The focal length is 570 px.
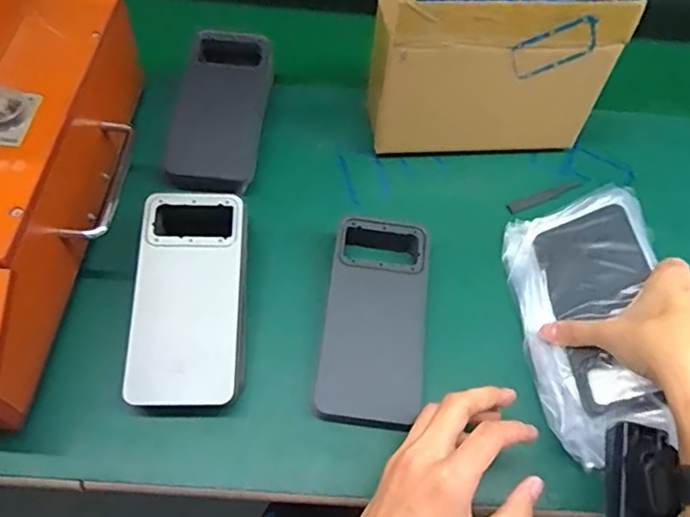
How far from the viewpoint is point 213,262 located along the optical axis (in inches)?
16.38

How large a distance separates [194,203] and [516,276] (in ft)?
0.87

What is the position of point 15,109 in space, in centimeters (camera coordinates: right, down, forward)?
(-22.3, -10.1, 37.8)

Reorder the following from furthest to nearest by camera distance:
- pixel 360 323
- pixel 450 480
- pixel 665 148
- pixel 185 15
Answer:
pixel 185 15 > pixel 665 148 > pixel 360 323 > pixel 450 480

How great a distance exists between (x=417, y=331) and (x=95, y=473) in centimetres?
24.2

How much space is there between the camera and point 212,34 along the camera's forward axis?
0.53 meters

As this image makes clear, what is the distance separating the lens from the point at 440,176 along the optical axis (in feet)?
1.75

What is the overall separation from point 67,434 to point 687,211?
1.789 feet

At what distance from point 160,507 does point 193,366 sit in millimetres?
847

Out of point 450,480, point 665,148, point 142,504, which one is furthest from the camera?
point 142,504

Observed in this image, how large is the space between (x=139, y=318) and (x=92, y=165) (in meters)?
0.14

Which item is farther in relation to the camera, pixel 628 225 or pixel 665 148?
pixel 665 148

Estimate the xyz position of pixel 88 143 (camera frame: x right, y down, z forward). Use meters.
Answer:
(-0.196, -0.088, 0.429)

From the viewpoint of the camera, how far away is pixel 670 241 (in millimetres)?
509

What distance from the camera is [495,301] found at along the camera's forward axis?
1.596ft

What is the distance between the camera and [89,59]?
421 mm

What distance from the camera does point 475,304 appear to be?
48.7 cm

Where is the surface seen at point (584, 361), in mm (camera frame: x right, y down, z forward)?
(174, 75, 415)

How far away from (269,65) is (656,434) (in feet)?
1.44

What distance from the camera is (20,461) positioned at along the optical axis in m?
0.37

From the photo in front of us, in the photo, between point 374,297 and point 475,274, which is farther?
point 475,274

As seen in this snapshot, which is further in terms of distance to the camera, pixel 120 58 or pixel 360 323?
pixel 120 58

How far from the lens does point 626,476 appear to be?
1.131 feet
